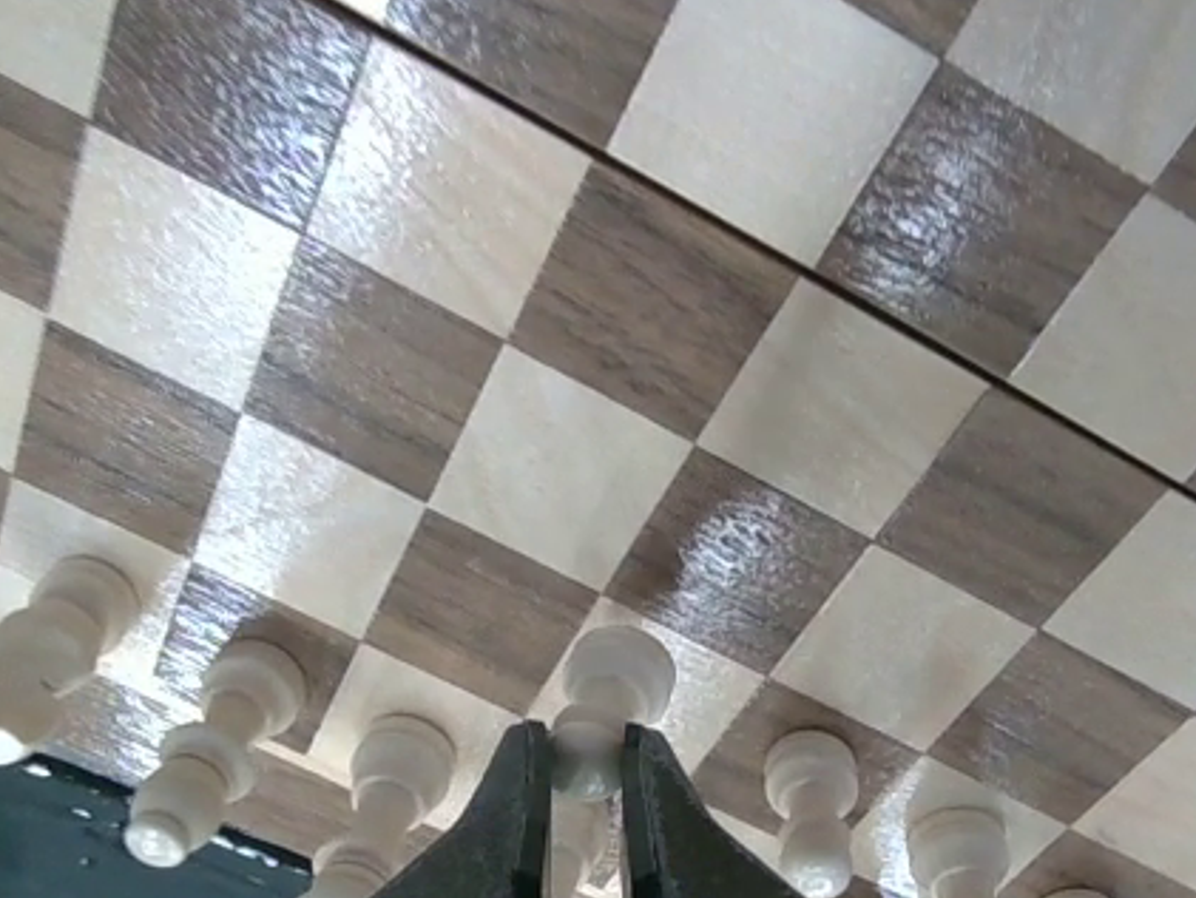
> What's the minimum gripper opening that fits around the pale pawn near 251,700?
About 0.6 inches
